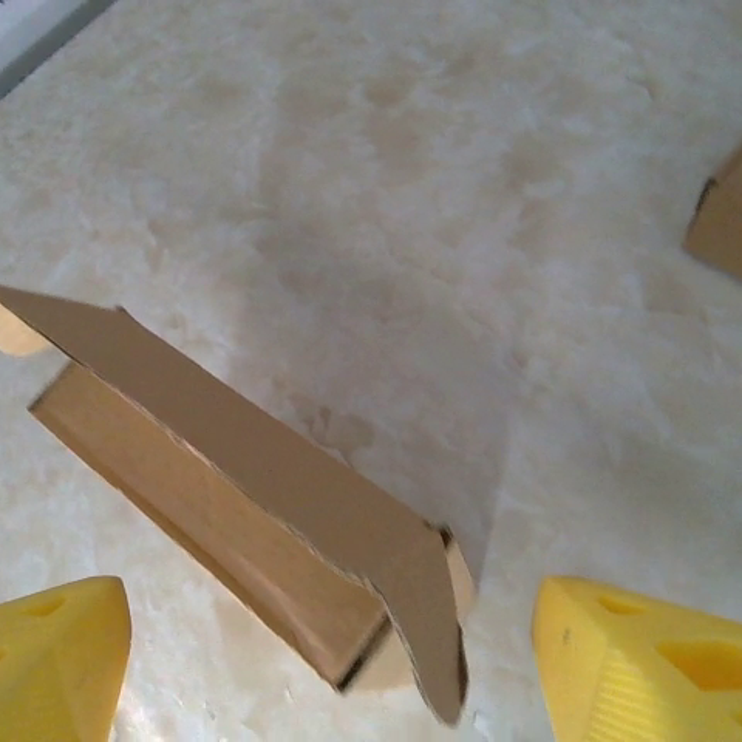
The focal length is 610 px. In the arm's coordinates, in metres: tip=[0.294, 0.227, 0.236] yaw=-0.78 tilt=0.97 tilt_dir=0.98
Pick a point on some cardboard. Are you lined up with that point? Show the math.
Cardboard: pixel (325, 599)
Where the gripper would land, going straight down: (378, 632)
Offset right in the image ≈ -0.021 m
Offset up in the image ≈ 0.013 m
Image right, in the arm's axes = (cos(yaw), sin(yaw)) = (cos(-0.78), sin(-0.78)) = (0.711, -0.703)
Image up, in the arm's axes = (-sin(yaw), cos(yaw)) = (0.703, 0.711)
Move = offset right × image right + offset up × image up = -0.021 × (0.711, -0.703) + 0.013 × (0.703, 0.711) = (-0.006, 0.024) m
New position = tip + move = (0.294, 0.227) + (-0.006, 0.024) = (0.288, 0.251) m
Distance to move = √((-0.006)² + 0.024²) = 0.025 m
Lined up (within 0.02 m)? 0.025 ≥ 0.02, so no
